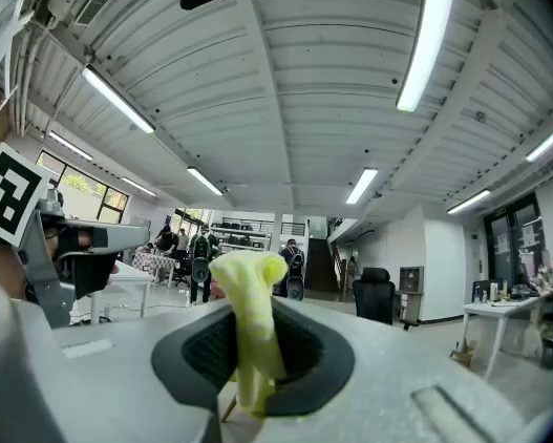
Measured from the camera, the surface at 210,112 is 177.5 cm away.
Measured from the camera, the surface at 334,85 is 132.9 cm away.
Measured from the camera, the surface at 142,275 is 108.3 cm away.
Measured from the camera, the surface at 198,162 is 296.6 cm away.
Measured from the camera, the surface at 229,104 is 165.9 cm away.
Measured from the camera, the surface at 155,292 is 271.6 cm away.
